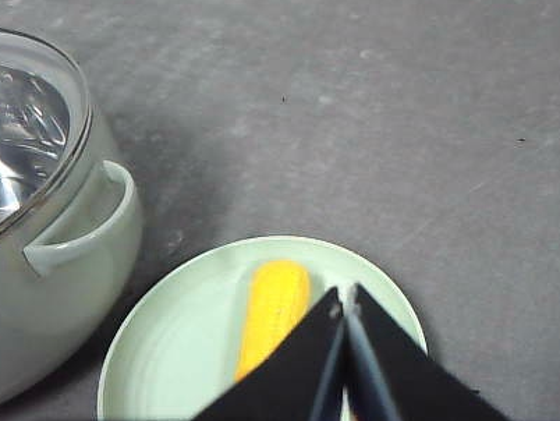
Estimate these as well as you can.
proximity winner the surface at column 372, row 113 vs the surface at column 301, row 289 ... the surface at column 301, row 289
viewer distance to the surface at column 84, row 85 ... 41.5 cm
viewer distance to the surface at column 406, row 158 ... 53.5 cm
camera proximity the surface at column 208, row 78 vs the surface at column 499, row 233 ... the surface at column 499, row 233
the surface at column 77, row 219 distance to camera ... 37.3 cm
distance between the surface at column 372, row 113 and the surface at column 77, row 219 ... 30.2 cm
